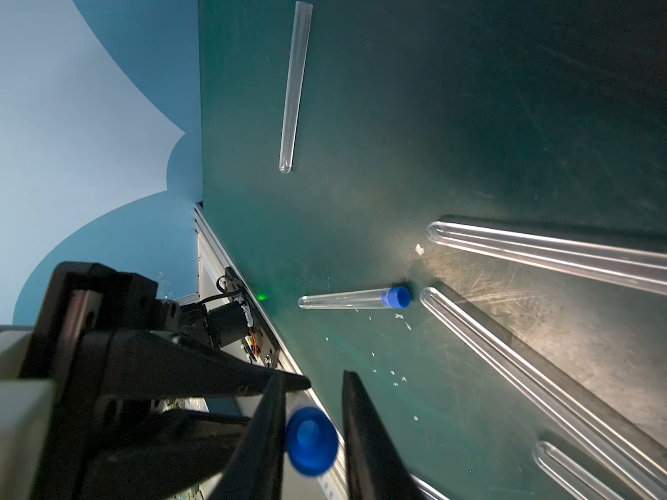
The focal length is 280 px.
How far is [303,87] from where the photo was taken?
0.883 feet

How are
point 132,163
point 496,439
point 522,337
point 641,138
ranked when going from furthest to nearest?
point 132,163 → point 496,439 → point 522,337 → point 641,138

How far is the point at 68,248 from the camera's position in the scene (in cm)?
53.4

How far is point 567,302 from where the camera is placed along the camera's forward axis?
0.514 ft

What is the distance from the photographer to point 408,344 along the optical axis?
0.243m

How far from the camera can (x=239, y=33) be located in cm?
33.9

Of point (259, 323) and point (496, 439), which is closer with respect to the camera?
point (496, 439)

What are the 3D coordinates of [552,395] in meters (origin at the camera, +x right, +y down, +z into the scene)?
(0.120, 0.074, 0.172)

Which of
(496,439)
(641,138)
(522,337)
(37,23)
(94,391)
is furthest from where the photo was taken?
(37,23)

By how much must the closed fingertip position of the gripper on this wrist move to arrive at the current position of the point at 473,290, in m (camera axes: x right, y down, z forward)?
(0.093, -0.022, 0.094)

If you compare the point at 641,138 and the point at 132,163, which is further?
the point at 132,163

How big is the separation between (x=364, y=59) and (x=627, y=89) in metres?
0.152

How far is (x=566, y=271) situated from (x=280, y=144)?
26.5cm

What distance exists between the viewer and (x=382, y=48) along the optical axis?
19.9cm

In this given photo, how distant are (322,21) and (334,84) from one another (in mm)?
51

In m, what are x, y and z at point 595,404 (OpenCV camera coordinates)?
(0.131, 0.073, 0.159)

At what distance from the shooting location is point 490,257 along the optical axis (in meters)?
0.179

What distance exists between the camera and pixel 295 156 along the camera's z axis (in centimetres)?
30.4

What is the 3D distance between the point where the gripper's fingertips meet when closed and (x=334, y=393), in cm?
27.4

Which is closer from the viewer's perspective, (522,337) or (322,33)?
(522,337)

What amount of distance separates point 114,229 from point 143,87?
0.290 meters

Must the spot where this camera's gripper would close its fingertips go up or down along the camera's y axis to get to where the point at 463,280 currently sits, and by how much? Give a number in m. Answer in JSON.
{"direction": "up", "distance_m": 0.028}

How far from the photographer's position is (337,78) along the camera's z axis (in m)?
0.235

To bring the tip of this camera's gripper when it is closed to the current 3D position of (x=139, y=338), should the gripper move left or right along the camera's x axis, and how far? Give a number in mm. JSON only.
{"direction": "left", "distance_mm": 70}

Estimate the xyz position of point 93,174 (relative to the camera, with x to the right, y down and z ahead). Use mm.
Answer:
(-456, -134, 485)

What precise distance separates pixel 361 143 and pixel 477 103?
9.0cm

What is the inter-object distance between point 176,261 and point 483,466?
0.720 m
